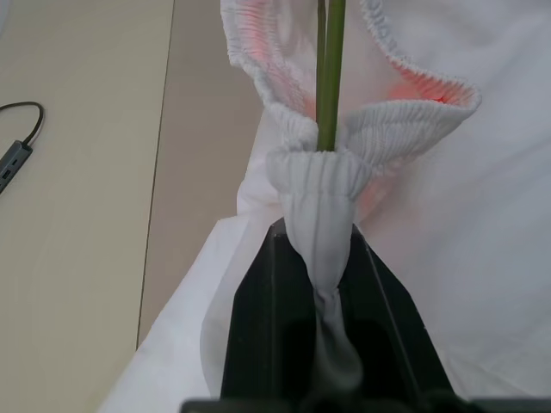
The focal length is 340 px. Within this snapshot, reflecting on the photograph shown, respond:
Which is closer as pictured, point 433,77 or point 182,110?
point 433,77

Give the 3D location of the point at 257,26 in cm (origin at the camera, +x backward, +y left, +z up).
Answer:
(-11.8, 0.6, 6.3)

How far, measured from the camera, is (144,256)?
0.941 feet

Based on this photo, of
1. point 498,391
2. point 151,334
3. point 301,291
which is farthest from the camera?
point 151,334

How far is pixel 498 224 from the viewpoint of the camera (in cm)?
19.8

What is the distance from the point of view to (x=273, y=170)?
0.226 ft

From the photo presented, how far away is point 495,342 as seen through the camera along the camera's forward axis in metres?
0.177

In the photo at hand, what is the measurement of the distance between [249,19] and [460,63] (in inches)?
7.53

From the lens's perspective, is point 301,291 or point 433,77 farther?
point 433,77

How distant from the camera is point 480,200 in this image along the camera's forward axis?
8.13 inches

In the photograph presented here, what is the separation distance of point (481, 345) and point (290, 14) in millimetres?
186

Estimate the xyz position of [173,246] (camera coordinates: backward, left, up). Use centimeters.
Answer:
(-26.7, 8.0, -3.1)

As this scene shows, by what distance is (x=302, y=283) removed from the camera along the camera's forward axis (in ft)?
0.203

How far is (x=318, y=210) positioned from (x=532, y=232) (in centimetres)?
18.9

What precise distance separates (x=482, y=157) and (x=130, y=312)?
10.95 inches

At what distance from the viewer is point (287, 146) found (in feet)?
0.233

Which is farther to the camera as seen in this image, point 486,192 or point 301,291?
point 486,192

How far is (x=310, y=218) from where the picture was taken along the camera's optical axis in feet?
0.207

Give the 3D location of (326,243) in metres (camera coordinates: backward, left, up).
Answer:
(-0.063, -0.009, -0.007)

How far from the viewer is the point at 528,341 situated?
17.3cm

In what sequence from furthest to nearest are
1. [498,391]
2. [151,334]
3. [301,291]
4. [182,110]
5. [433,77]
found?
[182,110] → [151,334] → [498,391] → [433,77] → [301,291]

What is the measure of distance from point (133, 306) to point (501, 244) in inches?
10.28

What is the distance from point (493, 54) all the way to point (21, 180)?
482 millimetres
